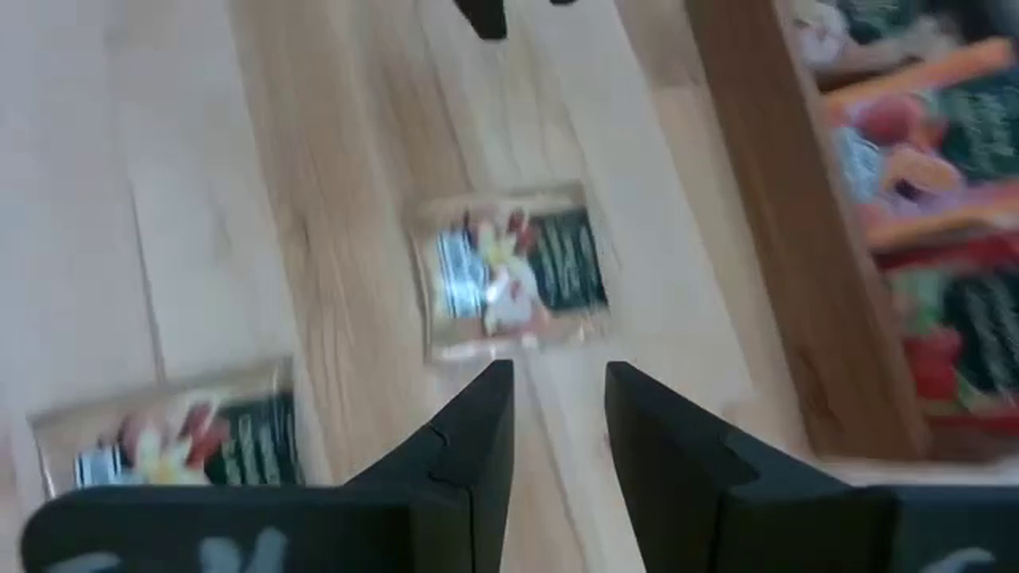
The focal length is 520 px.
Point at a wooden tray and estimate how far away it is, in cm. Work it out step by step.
Position in the image: (830, 296)
Edge pixels: (756, 243), (854, 214)
Size in pixels = sqrt((854 - 756)**2 + (243 - 214)**2) = 102 px
Real size ~ 4.4 cm
Depth = focal length * real size / size in pixels = 520 * 4.4 / 102 = 22.4 cm
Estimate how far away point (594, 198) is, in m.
0.228
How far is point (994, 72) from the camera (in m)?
0.197
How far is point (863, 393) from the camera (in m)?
0.200
